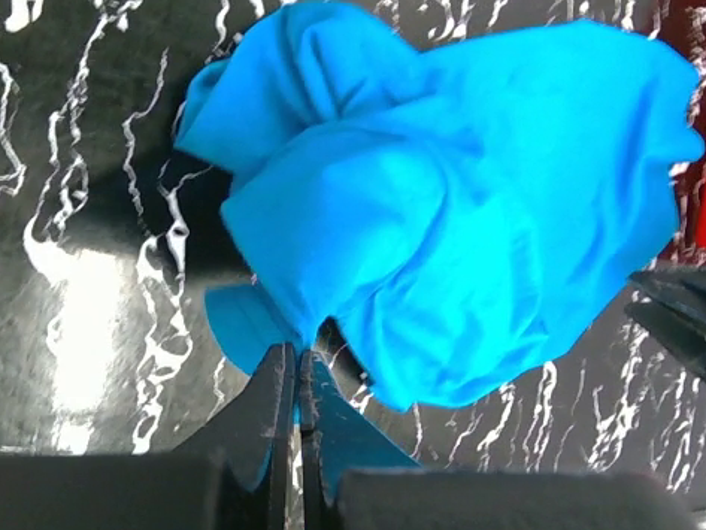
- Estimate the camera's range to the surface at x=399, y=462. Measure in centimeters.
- I'd estimate 9 centimeters.
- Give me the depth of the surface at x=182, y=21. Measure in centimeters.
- The depth is 29 centimeters.
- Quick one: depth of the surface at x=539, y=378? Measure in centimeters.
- I'd estimate 50 centimeters.
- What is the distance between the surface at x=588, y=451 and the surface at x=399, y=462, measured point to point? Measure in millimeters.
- Looks like 534 millimeters.
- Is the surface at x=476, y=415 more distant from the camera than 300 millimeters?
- Yes
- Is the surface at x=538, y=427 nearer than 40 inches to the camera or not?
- Yes
